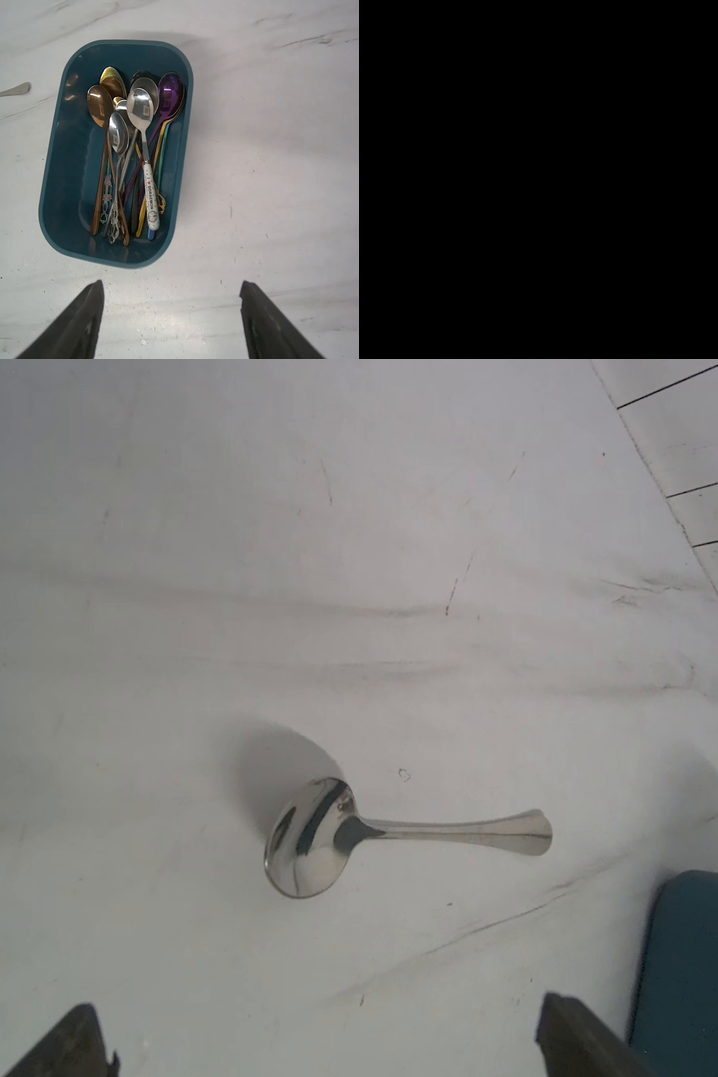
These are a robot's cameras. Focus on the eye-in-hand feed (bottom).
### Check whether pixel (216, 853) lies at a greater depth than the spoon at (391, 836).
No.

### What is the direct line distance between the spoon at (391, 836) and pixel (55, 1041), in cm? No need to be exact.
~14 cm.

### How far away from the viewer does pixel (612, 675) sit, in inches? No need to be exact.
~13 in.

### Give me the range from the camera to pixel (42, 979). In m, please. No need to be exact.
~0.13 m.

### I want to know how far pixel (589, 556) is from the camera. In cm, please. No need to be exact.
~30 cm.

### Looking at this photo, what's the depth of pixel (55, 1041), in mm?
~82 mm.

